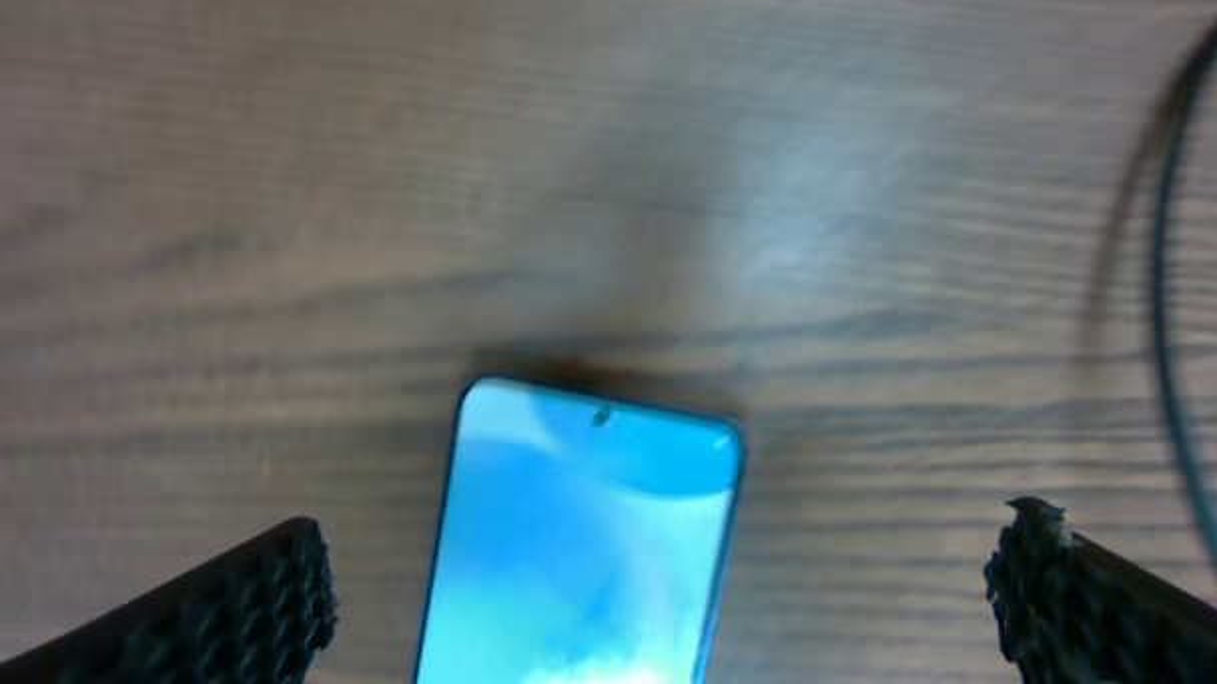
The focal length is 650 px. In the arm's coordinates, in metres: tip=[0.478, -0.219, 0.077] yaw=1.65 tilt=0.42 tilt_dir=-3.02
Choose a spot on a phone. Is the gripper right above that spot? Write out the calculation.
Phone: at (590, 480)
Going straight down, the gripper lands at: (643, 449)
Gap right in the image: about -0.014 m
Gap up in the image: about -0.008 m
Image right, in the arm's axes = (cos(yaw), sin(yaw)) = (cos(1.65), sin(1.65)) = (-0.079, 0.997)
Image up, in the arm's axes = (-sin(yaw), cos(yaw)) = (-0.997, -0.079)
Move = gap right * image right + gap up * image up = -0.014 * (-0.079, 0.997) + (-0.008) * (-0.997, -0.079) = (0.009, -0.013) m
Target = tip + move = (0.478, -0.219) + (0.009, -0.013) = (0.487, -0.232) m
Length of the move = sqrt(0.009^2 + (-0.013)^2) = 0.016 m
Lined up (within 0.02 m)? 0.016 < 0.02, so yes
